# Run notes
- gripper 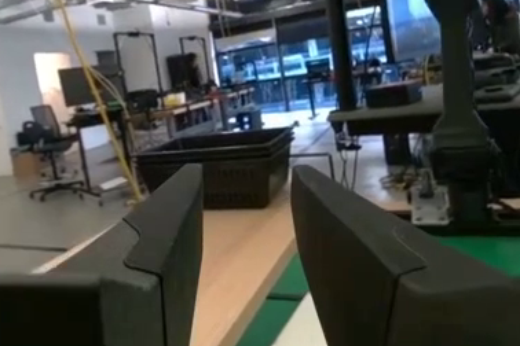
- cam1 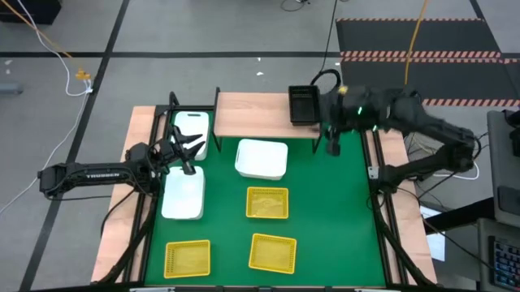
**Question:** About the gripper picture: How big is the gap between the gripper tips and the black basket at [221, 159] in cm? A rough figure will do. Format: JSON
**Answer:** {"result_cm": 34}

